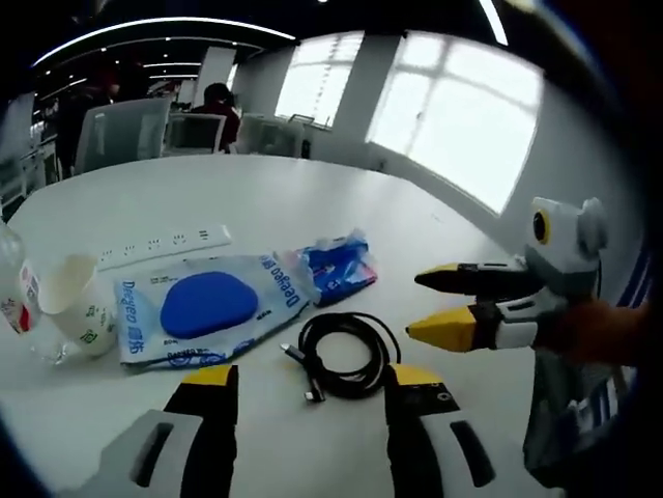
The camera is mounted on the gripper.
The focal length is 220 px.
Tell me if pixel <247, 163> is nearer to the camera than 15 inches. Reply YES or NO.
NO
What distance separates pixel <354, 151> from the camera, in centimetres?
260.3 centimetres
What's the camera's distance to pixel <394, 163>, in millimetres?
2327 millimetres
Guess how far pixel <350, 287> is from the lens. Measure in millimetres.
294 millimetres
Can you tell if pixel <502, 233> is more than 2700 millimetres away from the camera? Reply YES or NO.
NO
